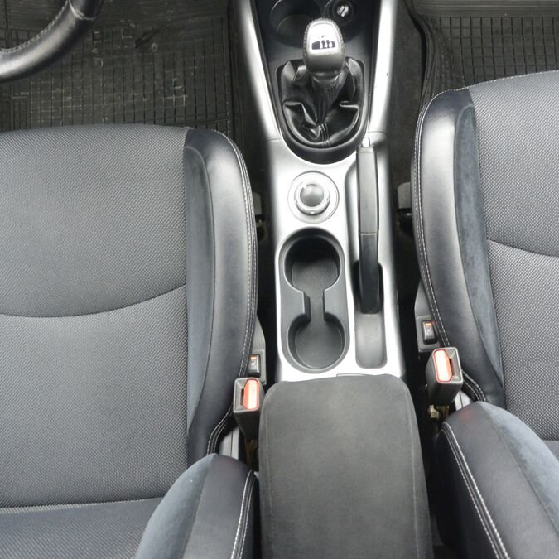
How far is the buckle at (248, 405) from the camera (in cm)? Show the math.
Opposite edges: (250, 377), (247, 441)
True span ~ 8.1 cm
Apparent span = sqrt((250 - 247)**2 + (441 - 377)**2) = 64 px
Focal length ~ 640 px
Depth = focal length * true span / apparent span = 640 * 8.1 / 64 = 81.0 cm
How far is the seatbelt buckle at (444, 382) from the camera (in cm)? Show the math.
Opposite edges: (440, 347), (448, 407)
True span ~ 7.6 cm
Apparent span = sqrt((448 - 440)**2 + (407 - 347)**2) = 61 px
Depth = focal length * true span / apparent span = 640 * 7.6 / 61 = 79.7 cm
